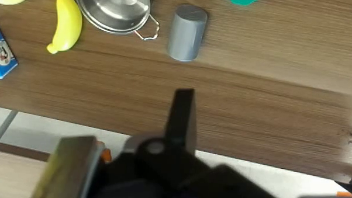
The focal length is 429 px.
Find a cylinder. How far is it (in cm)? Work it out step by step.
Location: (186, 34)
Endpoints: (179, 61), (195, 5)
Size in pixels = sqrt((195 - 179)**2 + (61 - 5)**2) = 58 px
Actual size ~ 7.4 cm
Distance from the camera = focal length * actual size / size in pixels = 429 * 7.4 / 58 = 54.7 cm
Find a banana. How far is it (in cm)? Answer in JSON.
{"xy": [67, 23], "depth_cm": 58.0}
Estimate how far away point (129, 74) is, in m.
0.638
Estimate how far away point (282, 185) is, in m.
1.673
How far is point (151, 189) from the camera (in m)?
0.110
